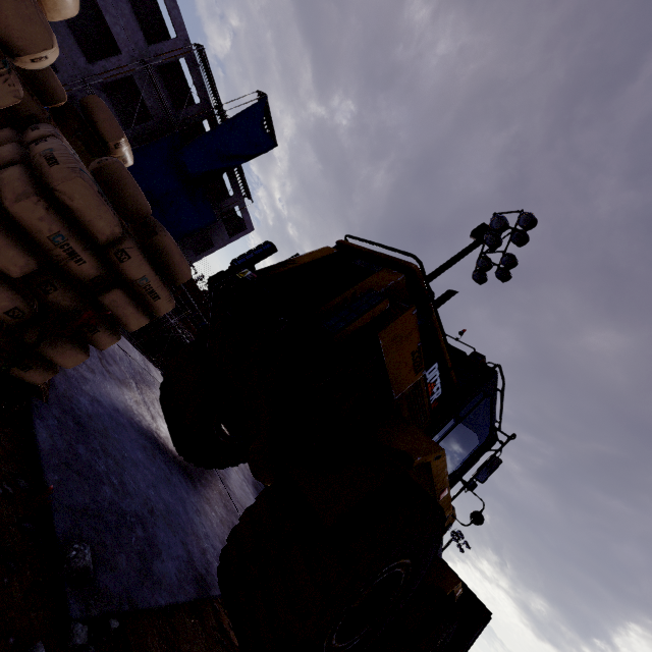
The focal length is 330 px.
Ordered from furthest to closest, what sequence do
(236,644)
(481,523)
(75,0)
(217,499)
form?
1. (481,523)
2. (217,499)
3. (236,644)
4. (75,0)

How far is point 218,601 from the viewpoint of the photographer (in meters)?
2.83

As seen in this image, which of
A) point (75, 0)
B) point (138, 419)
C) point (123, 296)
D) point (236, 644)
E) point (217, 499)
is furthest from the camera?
point (217, 499)

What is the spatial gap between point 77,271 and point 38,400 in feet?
3.69

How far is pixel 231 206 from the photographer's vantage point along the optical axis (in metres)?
32.7

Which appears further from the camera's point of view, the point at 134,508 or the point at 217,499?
the point at 217,499

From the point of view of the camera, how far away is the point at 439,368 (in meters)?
4.03

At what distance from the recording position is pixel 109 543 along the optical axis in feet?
6.49

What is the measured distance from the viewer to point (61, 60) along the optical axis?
20016 millimetres

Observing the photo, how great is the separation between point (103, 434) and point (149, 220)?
1866 millimetres

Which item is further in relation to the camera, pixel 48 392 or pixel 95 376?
pixel 95 376

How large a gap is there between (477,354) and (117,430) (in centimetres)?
459

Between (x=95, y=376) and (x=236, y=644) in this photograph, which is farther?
(x=95, y=376)

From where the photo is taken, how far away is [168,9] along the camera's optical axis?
70.8ft

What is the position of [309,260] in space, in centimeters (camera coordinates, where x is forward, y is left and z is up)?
(361, 19, 73)

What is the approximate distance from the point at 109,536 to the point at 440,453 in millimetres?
2388

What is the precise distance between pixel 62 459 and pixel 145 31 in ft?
112

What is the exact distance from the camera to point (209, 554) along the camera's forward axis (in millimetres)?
3195

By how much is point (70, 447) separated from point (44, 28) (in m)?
2.31

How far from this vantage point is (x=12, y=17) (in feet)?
3.76

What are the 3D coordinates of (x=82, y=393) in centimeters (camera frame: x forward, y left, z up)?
(291, 218, -61)

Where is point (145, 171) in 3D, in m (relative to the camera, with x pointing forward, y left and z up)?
(24.72, 13.71, 11.70)

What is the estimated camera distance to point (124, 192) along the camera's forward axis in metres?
1.99
